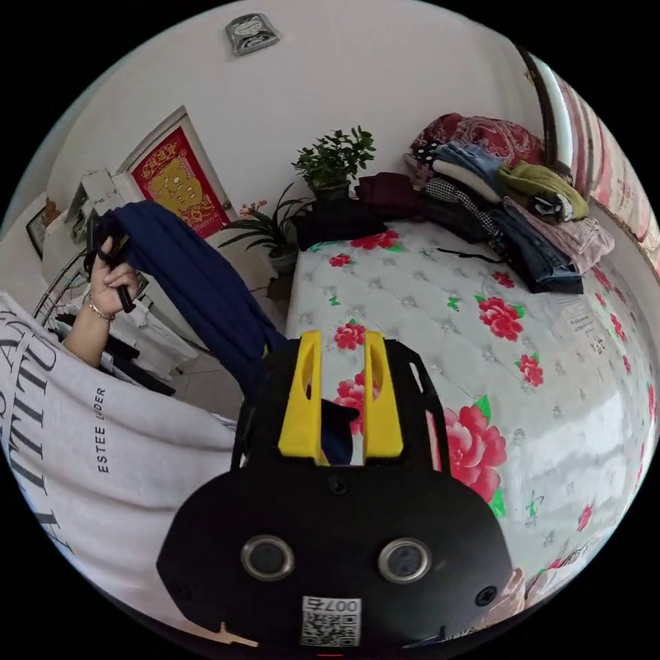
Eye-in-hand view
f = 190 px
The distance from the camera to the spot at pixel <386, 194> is 26.9 in.
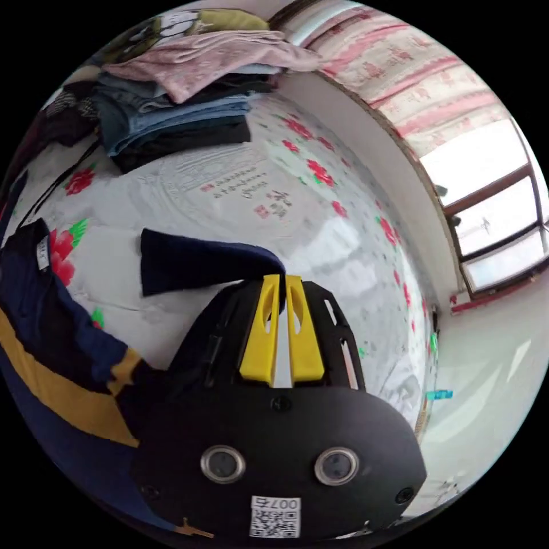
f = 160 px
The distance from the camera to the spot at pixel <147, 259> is 7.4 in.
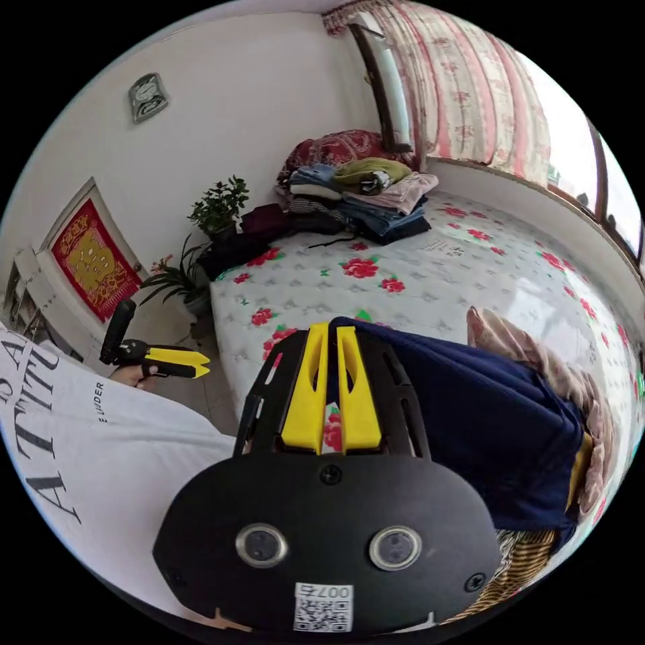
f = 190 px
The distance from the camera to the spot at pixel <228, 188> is 37.3 in.
